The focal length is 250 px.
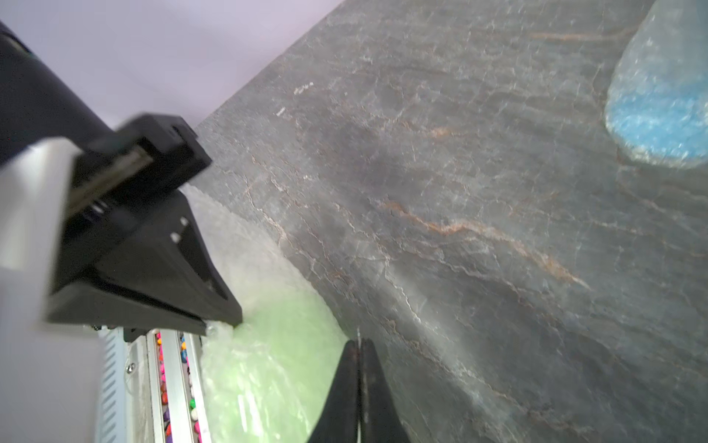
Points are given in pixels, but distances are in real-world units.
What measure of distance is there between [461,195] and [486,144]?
0.06 meters

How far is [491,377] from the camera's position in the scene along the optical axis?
173mm

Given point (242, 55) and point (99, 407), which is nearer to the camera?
point (99, 407)

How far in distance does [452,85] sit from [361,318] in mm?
278

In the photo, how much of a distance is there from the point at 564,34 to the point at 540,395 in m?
0.35

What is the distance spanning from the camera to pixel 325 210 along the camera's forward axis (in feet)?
0.95

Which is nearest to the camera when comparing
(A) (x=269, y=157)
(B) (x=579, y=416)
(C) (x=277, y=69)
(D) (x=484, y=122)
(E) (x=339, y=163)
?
(B) (x=579, y=416)

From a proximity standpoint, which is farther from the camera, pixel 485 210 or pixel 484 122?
pixel 484 122

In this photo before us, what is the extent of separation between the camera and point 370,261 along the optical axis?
0.796 ft

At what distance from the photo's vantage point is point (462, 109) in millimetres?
288

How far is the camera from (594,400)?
15.2 cm

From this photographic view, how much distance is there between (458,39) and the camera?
0.35 meters

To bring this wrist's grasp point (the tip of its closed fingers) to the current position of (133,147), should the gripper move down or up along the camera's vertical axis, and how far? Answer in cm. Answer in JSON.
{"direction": "up", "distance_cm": 7.4}

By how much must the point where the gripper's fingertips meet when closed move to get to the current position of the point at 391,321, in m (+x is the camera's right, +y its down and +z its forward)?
(0.030, 0.033, 0.116)

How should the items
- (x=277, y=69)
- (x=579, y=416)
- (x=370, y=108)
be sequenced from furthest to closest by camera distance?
(x=277, y=69) > (x=370, y=108) > (x=579, y=416)

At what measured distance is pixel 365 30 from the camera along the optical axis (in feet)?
1.46

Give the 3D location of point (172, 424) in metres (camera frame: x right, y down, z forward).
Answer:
(-0.177, 0.188, 0.239)

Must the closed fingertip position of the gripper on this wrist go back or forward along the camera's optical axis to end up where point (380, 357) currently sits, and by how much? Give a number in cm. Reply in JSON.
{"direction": "forward", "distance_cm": 10.7}

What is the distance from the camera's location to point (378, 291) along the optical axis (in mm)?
227

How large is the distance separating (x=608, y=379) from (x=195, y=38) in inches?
26.54

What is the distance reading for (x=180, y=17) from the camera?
0.43 metres

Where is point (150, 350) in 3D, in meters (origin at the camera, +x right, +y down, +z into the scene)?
(-0.237, 0.145, 0.285)

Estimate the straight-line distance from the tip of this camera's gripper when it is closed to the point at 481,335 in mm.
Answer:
134

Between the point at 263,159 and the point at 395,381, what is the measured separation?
317 mm

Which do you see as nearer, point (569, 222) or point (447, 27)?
point (569, 222)

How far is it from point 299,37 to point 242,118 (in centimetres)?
23.0

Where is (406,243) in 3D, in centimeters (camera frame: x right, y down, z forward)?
(4.9, 2.5, 23.8)
